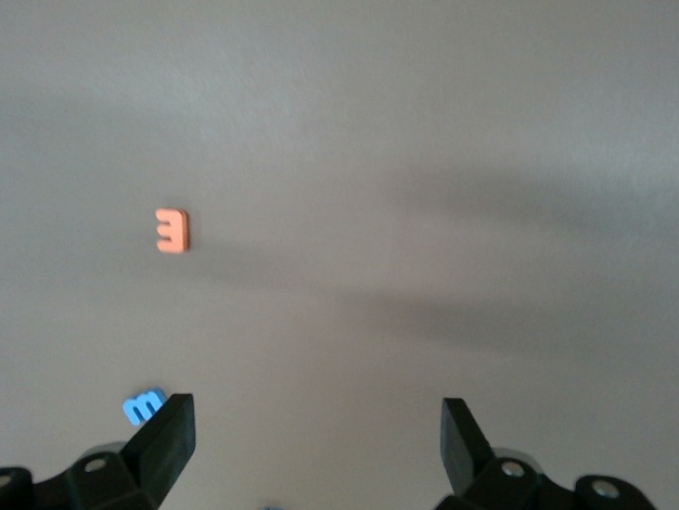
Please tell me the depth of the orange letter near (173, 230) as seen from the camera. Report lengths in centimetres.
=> roughly 31.3 cm
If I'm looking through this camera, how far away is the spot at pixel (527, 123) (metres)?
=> roughly 0.275 m
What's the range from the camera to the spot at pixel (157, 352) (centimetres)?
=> roughly 34.9 cm
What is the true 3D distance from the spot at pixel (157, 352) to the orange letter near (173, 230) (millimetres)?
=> roughly 109 mm
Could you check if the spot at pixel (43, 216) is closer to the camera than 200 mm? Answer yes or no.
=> no
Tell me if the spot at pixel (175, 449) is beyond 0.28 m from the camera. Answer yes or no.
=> no
